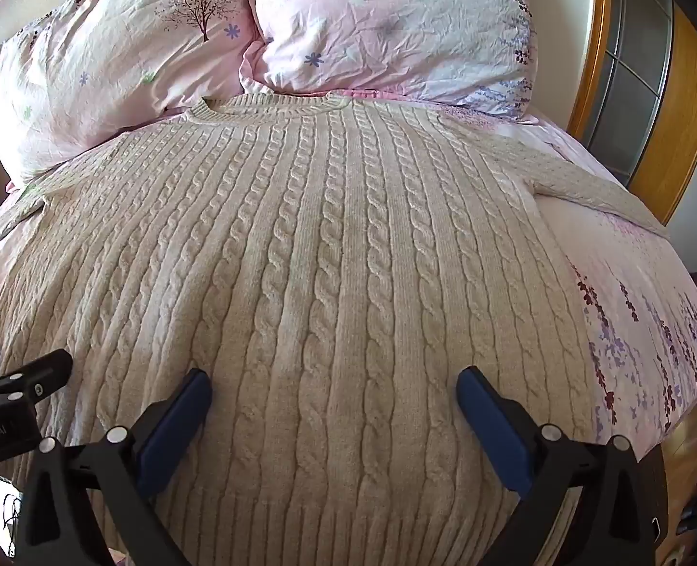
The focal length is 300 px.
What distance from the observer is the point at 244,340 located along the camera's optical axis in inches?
4.57

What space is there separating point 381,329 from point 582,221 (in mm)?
236

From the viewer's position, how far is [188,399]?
82 mm

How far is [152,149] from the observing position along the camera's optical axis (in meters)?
0.250

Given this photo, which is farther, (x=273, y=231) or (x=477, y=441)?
(x=273, y=231)

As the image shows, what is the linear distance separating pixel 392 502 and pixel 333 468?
25 millimetres

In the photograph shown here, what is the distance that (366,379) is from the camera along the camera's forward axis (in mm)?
108

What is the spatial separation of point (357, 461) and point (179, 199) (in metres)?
0.199

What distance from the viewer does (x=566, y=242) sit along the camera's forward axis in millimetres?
184

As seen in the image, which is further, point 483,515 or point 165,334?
point 165,334

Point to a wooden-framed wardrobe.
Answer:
[649, 96]

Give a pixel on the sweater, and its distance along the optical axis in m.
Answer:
(336,275), 0.140 m

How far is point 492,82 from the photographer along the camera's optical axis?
324 mm

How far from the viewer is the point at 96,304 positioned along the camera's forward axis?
12.1 centimetres

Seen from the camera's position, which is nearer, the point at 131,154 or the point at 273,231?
the point at 273,231

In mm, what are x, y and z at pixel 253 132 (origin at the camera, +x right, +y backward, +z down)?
(-94, -261, -153)

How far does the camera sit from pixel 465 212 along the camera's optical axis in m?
0.176

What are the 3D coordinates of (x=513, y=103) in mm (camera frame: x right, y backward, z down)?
(268, -355, -288)

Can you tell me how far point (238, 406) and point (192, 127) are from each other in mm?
339
